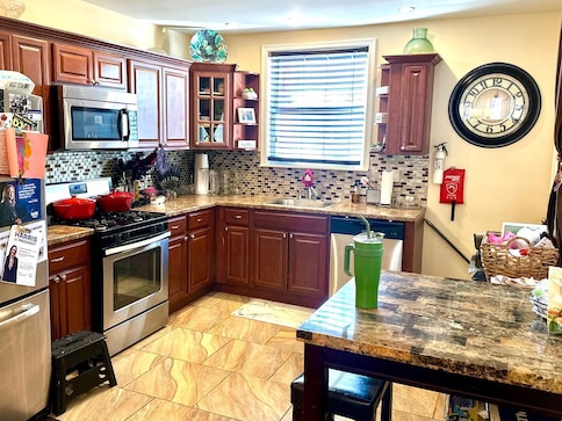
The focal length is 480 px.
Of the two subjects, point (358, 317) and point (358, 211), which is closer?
point (358, 317)

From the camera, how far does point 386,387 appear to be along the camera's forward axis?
2.02 meters

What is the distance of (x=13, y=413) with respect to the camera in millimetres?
2391

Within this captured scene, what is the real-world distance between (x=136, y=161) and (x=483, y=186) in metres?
3.06

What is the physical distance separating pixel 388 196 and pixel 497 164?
940mm

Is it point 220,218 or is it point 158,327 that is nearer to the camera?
point 158,327

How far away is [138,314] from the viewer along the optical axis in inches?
139

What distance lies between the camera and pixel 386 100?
4424 millimetres

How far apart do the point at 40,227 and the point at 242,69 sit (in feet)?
10.4

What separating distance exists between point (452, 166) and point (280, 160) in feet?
5.50

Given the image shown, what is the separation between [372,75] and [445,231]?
1.59 m

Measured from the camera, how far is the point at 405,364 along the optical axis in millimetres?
1464

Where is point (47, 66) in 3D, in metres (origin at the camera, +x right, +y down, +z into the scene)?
(-1.53, -0.94, 3.04)

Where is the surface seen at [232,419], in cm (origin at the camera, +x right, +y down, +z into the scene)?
(-27, 116, 269)

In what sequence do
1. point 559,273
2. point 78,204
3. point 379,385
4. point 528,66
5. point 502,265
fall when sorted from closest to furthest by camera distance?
point 559,273
point 379,385
point 502,265
point 78,204
point 528,66

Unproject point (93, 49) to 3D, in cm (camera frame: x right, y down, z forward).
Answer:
(-136, -117, 338)

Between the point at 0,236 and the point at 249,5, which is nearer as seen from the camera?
the point at 0,236

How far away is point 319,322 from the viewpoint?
1597 mm

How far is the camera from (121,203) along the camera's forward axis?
12.3 ft

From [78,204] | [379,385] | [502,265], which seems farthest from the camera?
[78,204]

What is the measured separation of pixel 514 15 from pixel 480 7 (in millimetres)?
401

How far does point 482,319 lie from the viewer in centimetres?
169

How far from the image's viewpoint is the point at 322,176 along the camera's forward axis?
16.0 ft
